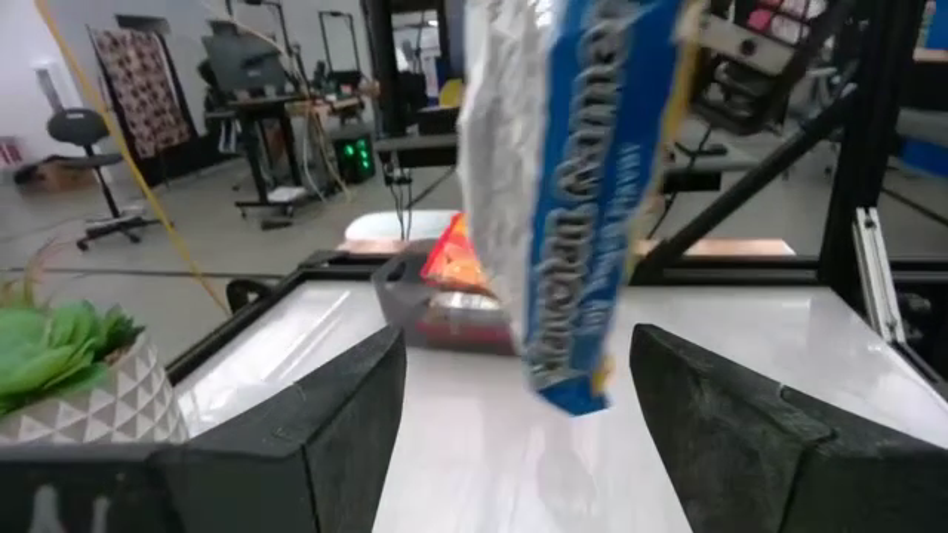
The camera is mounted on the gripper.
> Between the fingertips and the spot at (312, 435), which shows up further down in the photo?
The spot at (312, 435) is further down in the photo.
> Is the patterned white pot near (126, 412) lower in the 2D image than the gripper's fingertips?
Yes.
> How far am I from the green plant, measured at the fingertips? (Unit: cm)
My estimate: 33.2 cm.
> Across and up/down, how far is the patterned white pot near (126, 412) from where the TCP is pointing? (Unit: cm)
24.7 cm left and 14.3 cm down.
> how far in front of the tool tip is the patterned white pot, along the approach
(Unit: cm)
Approximately 16.9 cm.
